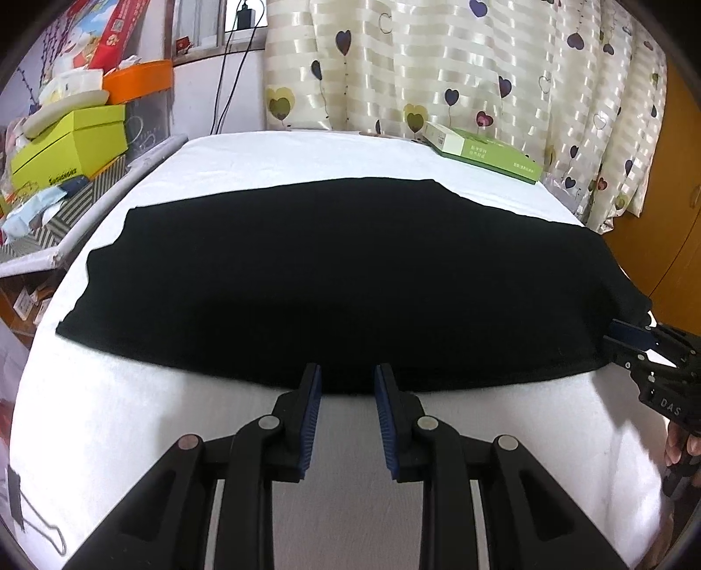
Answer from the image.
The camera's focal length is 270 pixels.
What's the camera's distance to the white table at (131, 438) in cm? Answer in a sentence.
The estimated depth of the white table at (131, 438) from the camera is 9.3 centimetres.
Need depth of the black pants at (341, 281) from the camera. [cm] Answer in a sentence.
Measured from the camera, the black pants at (341, 281) are 16.3 centimetres away.
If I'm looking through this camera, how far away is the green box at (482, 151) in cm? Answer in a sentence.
By my estimate, the green box at (482, 151) is 39.9 centimetres from the camera.
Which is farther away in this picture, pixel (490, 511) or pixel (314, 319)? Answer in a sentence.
Of pixel (490, 511) and pixel (314, 319), the more distant from the viewpoint is pixel (314, 319).
